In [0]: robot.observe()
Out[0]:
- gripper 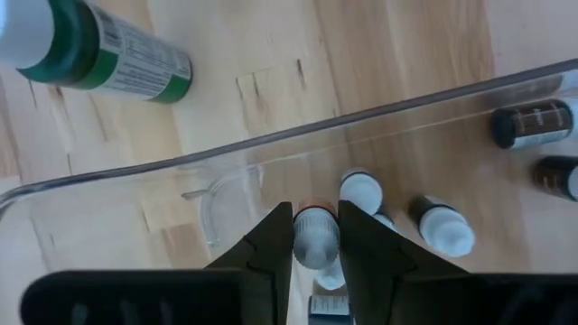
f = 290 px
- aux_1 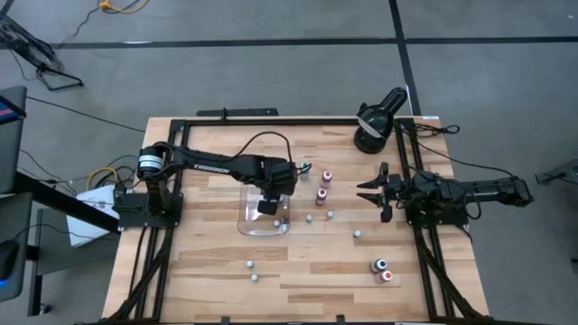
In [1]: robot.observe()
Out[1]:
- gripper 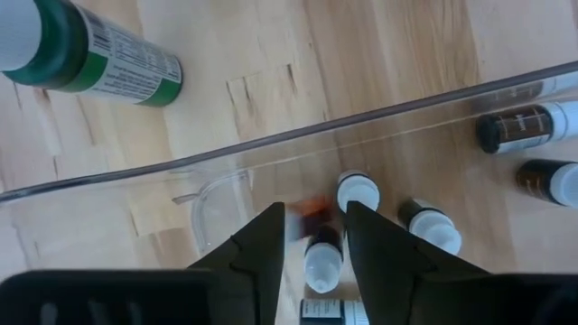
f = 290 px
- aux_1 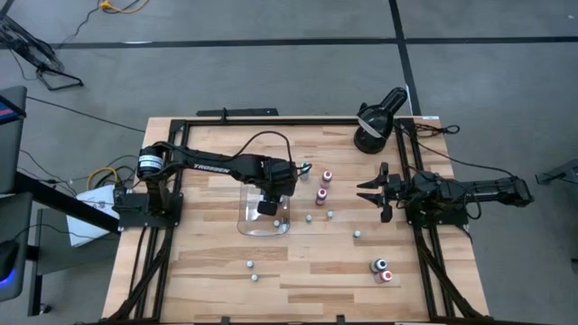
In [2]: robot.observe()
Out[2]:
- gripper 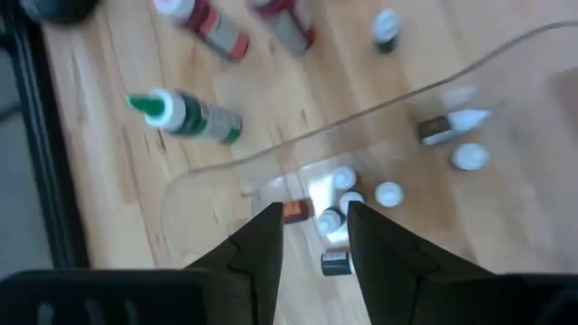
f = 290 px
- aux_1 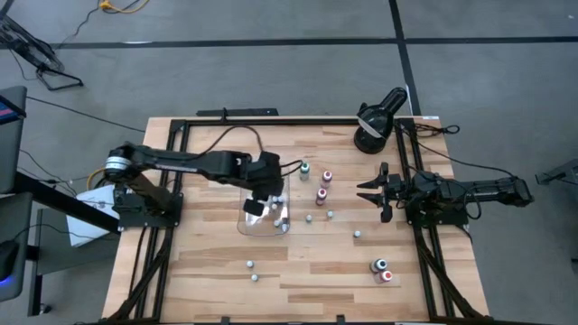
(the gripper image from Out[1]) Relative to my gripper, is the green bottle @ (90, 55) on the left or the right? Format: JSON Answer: {"value": "left"}
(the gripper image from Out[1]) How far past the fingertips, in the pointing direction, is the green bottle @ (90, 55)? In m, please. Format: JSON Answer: {"value_m": 0.019}
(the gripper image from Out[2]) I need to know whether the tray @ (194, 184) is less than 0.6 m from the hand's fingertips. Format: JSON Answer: {"value": true}
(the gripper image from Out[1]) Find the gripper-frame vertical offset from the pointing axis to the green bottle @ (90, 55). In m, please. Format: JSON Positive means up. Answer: {"up_m": 0.057}
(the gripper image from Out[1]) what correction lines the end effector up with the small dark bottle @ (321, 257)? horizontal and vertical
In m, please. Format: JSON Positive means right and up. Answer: {"right_m": 0.003, "up_m": -0.027}
